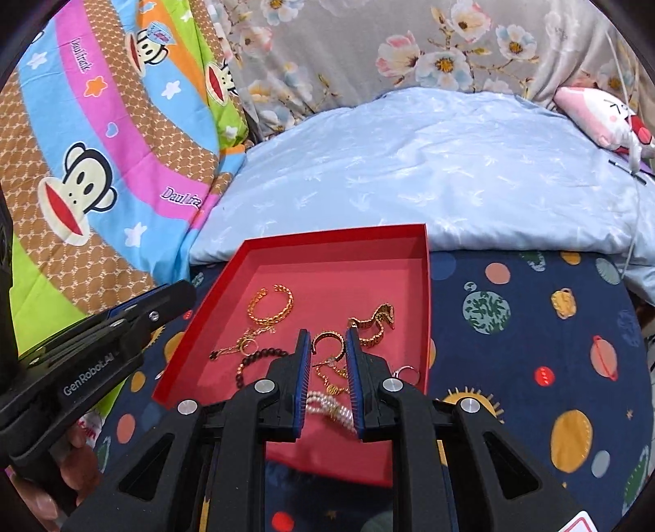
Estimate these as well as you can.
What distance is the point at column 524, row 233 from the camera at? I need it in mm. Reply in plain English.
In camera coordinates, the point at column 524, row 233 has a depth of 225 millimetres.
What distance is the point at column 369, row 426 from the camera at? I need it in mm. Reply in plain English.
In camera coordinates, the point at column 369, row 426 has a depth of 65 millimetres.
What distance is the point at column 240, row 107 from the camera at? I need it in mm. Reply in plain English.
In camera coordinates, the point at column 240, row 107 has a depth of 756 millimetres.
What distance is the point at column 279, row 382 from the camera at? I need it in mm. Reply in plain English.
In camera coordinates, the point at column 279, row 382 has a depth of 84 millimetres.
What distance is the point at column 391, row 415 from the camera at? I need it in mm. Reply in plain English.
In camera coordinates, the point at column 391, row 415 has a depth of 69 millimetres.
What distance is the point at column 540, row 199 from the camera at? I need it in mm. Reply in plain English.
In camera coordinates, the point at column 540, row 199 has a depth of 251 millimetres.
